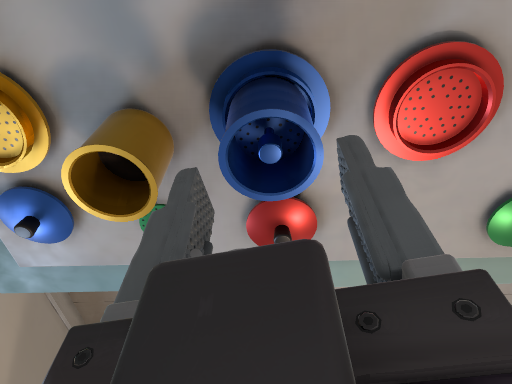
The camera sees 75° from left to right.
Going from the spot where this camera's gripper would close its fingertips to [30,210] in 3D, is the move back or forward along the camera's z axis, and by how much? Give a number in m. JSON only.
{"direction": "forward", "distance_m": 0.103}

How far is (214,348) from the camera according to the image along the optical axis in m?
0.04

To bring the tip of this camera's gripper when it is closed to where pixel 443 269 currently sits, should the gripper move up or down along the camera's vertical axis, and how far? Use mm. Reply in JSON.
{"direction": "down", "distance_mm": 25}

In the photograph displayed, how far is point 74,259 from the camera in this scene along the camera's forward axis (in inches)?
12.24

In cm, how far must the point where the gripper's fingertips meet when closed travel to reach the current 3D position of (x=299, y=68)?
8.1

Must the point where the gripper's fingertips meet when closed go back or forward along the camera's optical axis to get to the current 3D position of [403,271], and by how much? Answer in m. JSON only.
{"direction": "back", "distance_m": 0.075}

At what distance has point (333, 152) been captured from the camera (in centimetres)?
24.2

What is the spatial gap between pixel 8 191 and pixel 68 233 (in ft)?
0.17

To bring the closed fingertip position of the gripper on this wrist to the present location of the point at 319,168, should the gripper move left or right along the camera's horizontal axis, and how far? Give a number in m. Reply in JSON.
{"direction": "right", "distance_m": 0.026}

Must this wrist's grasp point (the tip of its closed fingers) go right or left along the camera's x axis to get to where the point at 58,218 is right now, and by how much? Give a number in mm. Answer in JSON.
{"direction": "left", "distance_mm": 165}

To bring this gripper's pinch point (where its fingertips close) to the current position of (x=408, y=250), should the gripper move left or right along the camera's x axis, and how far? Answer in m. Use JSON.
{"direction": "right", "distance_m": 0.033}

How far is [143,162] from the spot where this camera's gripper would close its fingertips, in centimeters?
7.7

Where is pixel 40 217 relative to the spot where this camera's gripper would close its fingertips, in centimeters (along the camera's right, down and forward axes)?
(-17.7, 2.7, 10.6)

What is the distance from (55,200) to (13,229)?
5.3 centimetres

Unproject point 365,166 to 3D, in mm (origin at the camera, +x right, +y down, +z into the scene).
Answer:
(40, -9, 122)

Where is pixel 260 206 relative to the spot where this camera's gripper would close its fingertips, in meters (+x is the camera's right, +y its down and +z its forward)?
(-0.003, 0.018, 0.103)

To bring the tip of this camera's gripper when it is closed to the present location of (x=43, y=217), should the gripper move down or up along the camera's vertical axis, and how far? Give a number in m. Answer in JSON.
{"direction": "down", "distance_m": 0.027}

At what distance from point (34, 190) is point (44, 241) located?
0.05 metres

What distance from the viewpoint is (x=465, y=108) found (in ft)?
0.70

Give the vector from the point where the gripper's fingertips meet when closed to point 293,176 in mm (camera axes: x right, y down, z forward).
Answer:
(14, -2, 33)
